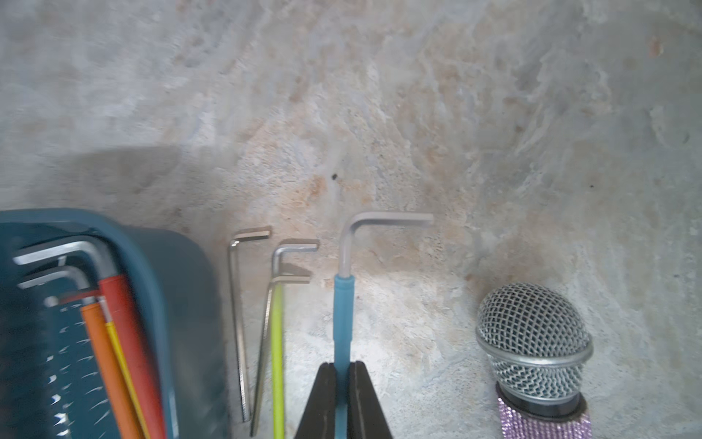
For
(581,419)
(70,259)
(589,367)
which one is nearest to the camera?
(581,419)

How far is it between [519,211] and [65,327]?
0.333 m

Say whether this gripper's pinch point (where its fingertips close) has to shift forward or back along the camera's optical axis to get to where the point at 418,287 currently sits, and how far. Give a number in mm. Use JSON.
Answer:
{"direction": "forward", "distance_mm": 71}

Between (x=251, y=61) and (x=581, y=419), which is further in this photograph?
(x=251, y=61)

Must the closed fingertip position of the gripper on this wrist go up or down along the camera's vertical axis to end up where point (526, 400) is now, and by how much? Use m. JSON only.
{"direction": "down", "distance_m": 0.032}

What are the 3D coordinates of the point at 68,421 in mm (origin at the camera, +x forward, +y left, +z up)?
(189, 212, -139)

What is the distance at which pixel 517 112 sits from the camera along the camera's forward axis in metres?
0.154

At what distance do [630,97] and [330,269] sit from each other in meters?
0.208

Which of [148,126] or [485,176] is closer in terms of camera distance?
[485,176]

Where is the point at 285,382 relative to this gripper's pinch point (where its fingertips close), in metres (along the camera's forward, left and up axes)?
(0.083, 0.042, -0.052)

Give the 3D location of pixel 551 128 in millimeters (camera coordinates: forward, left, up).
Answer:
(153, -130, 58)

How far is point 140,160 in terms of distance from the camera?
0.181 metres

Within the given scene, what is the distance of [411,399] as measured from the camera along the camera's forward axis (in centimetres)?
17.0

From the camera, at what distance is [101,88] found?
7.16 inches

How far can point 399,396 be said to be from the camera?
0.559 feet

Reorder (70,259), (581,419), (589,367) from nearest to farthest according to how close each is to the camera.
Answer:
(581,419), (589,367), (70,259)

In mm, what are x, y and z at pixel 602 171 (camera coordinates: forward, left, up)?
(151, -161, 33)

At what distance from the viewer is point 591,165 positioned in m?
0.152

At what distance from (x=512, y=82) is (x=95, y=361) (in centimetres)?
34.5

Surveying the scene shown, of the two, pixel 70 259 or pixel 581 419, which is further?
pixel 70 259

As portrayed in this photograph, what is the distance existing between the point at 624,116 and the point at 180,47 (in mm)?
291

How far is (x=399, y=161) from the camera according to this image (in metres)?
0.163

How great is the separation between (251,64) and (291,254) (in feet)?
0.410

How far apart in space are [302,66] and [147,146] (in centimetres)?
12.5

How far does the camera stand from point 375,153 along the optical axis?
0.538 feet

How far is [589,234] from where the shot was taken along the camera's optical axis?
154 millimetres

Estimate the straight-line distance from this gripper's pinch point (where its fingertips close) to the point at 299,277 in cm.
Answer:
8.4
